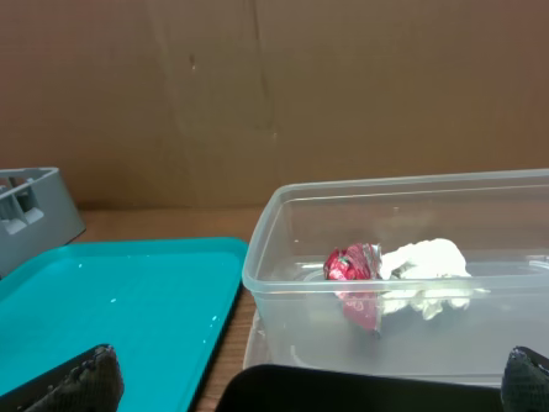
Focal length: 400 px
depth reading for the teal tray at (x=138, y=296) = 17.5 inches
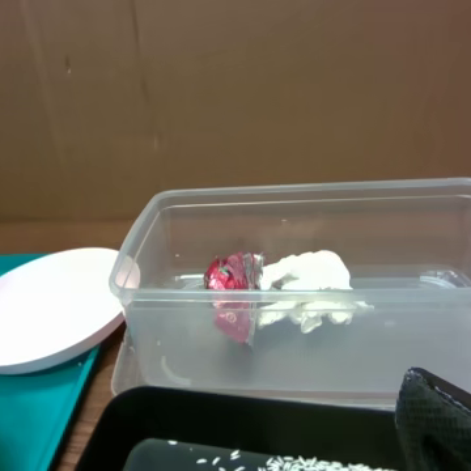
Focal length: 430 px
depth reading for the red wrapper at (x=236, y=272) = 16.0 inches
